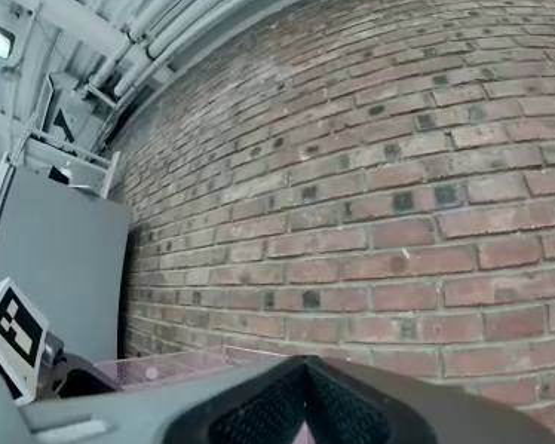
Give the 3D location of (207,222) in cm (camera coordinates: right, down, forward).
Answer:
(-21.7, -0.2, 68.4)

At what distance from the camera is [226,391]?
0.221ft

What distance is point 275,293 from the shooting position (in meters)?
0.479

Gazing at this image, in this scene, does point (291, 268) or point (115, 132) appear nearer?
point (291, 268)

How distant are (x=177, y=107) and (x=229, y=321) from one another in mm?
1162

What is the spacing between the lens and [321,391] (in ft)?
0.264

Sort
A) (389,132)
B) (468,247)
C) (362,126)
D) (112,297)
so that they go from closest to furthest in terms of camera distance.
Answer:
(468,247)
(389,132)
(362,126)
(112,297)

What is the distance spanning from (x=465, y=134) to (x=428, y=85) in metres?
0.165

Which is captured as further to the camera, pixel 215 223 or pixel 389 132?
pixel 215 223

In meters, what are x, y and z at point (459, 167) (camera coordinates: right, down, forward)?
(0.337, -0.113, 0.341)

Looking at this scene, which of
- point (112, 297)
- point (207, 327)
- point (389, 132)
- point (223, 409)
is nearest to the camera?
point (223, 409)

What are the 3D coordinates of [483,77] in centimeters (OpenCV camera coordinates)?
(45.3, -34.9, 34.9)

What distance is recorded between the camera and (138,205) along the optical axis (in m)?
1.041

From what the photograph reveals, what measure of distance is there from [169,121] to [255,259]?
1.037 m

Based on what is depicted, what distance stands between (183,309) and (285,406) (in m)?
0.662

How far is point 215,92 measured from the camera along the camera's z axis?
0.943 metres

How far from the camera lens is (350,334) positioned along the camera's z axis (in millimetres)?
364

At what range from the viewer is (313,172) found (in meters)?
0.518

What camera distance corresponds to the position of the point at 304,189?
0.518 metres

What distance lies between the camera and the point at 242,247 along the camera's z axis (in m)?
0.572

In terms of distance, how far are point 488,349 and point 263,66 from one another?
3.520 ft

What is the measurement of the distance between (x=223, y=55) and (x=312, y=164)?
1008mm

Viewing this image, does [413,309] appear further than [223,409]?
Yes
